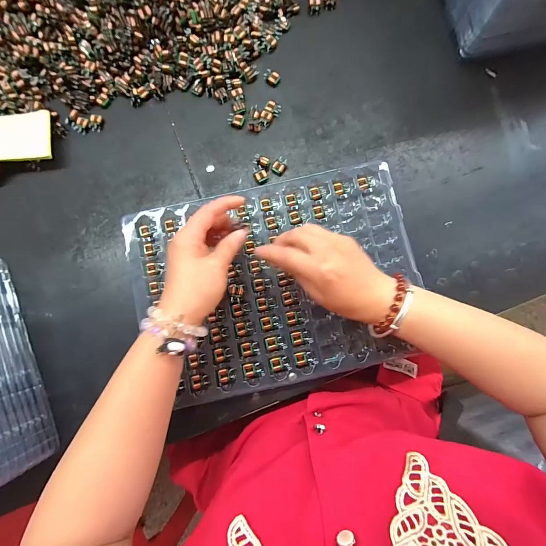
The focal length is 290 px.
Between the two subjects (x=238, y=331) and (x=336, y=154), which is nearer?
(x=238, y=331)

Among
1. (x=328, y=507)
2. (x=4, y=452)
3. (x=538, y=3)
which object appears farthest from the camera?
(x=538, y=3)

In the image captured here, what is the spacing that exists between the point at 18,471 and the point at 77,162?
0.36 metres

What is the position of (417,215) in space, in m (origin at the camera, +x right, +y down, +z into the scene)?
(0.182, -0.073, 0.367)

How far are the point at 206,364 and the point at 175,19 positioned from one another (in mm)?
424

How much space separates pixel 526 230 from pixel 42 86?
25.55 inches

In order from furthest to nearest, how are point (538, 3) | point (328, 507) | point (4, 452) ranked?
1. point (538, 3)
2. point (4, 452)
3. point (328, 507)

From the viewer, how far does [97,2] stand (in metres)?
0.35

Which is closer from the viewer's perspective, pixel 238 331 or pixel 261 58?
pixel 238 331

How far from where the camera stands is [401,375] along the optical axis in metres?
0.46

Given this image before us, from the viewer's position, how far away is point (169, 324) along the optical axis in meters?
0.24

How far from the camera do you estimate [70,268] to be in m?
0.37

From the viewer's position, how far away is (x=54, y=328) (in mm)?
361

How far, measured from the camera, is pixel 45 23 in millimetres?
363

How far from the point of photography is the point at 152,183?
377 mm

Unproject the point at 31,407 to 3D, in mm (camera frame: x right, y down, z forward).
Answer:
(-273, 153, 329)

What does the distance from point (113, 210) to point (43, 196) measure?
9.9 cm

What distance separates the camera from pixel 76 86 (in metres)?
0.38

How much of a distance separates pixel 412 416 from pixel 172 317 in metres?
0.30

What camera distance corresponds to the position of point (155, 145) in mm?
386

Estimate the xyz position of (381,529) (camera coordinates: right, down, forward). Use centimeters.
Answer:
(6.6, 15.6, 17.7)

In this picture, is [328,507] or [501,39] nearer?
[328,507]

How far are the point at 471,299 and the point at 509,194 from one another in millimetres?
148
